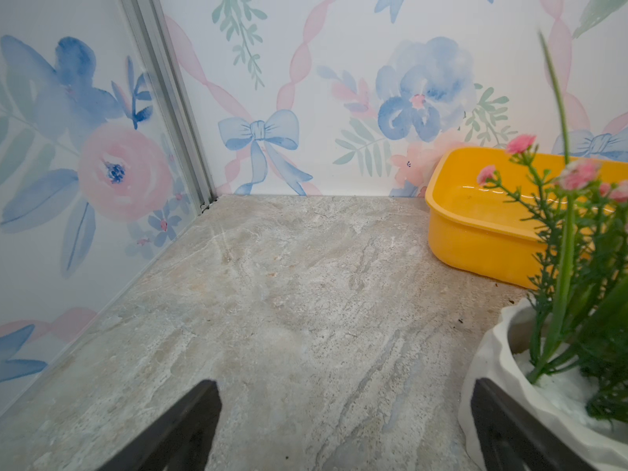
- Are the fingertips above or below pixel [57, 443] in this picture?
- above
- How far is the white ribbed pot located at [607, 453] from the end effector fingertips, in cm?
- about 10 cm
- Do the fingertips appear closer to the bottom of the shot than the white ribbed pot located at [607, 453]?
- no
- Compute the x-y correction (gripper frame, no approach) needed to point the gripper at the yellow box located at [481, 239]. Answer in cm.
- right 13 cm / down 3 cm
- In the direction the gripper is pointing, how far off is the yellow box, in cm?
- about 17 cm
